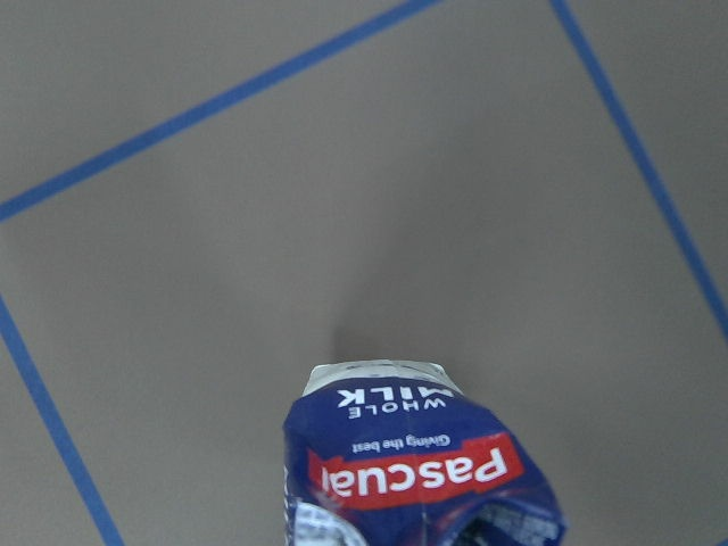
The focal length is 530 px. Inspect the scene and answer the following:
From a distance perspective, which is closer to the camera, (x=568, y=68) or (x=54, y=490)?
(x=54, y=490)

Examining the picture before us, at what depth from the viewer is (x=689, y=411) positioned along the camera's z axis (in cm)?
34.0

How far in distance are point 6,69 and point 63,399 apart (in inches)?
8.19

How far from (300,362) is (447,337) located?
0.306ft

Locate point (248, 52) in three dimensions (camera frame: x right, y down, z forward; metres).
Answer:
(-0.074, -0.142, 0.336)

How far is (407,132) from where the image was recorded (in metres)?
0.338

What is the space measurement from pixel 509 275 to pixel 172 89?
24.3cm

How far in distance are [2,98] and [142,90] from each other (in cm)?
8.6

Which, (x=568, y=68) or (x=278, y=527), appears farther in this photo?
(x=568, y=68)

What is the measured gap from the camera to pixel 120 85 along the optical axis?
33.1 cm

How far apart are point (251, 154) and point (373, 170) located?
0.253 ft

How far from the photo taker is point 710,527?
0.337m

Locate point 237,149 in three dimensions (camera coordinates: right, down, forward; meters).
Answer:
(-0.080, -0.080, 0.333)

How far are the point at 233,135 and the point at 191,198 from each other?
47mm

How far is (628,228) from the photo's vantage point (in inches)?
13.50

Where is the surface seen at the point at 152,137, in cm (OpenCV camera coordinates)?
(-13.2, -8.7, 33.0)

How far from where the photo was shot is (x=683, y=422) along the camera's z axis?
33.9 cm

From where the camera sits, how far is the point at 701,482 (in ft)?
1.109

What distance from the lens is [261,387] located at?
32.7 centimetres

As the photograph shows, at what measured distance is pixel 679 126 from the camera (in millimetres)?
348
